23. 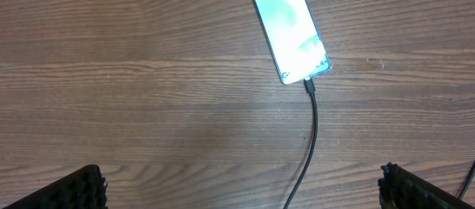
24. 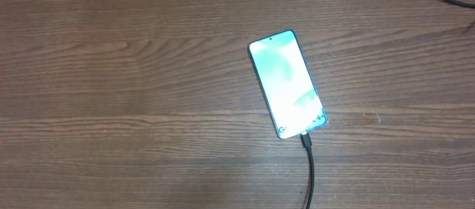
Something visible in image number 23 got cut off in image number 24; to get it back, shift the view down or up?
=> down
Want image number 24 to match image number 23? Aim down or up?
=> down
